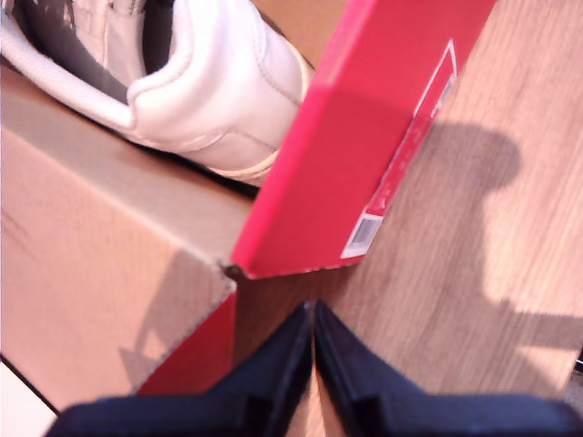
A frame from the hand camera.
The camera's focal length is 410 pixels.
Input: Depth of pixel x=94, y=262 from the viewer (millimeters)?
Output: 135 mm.
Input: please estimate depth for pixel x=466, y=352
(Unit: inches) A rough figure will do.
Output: 7 in.
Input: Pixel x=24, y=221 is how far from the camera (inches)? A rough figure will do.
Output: 6 in.
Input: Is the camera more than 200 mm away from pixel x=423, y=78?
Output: No.
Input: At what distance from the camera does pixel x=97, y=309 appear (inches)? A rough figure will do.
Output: 6 in.
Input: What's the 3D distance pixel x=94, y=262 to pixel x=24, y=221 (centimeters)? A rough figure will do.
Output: 4 cm.
